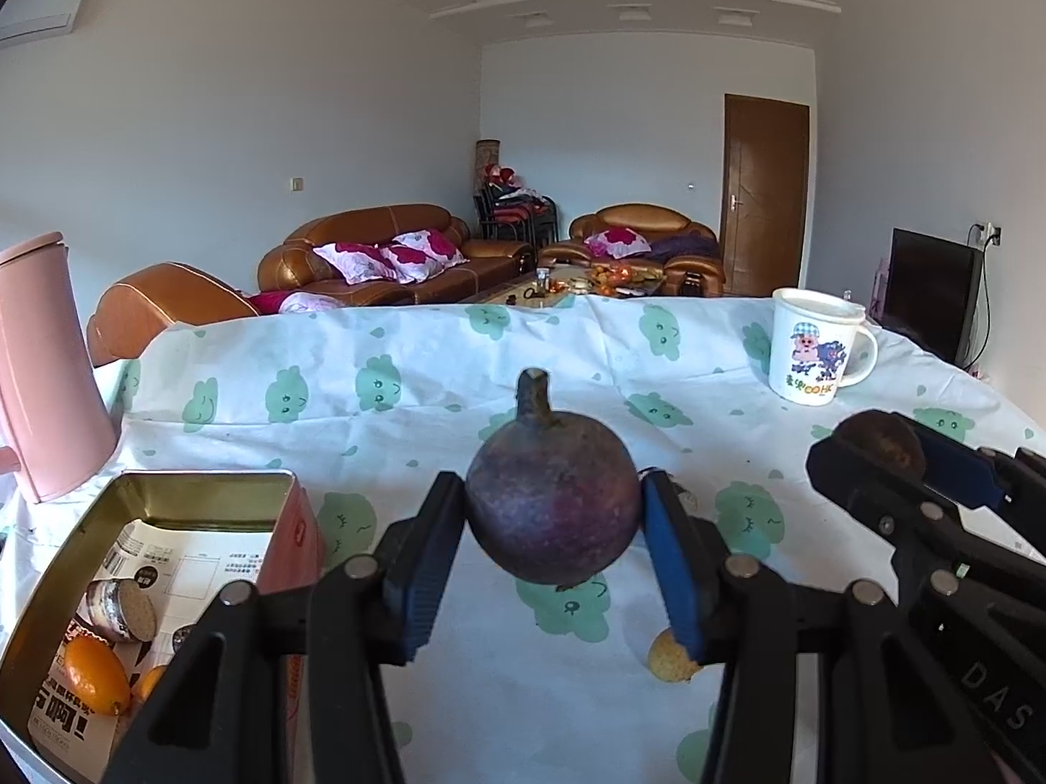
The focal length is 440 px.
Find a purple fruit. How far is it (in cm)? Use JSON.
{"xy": [554, 490], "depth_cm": 9.8}
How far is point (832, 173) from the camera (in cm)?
317.5
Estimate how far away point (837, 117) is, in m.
2.88
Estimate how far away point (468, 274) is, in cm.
289.6
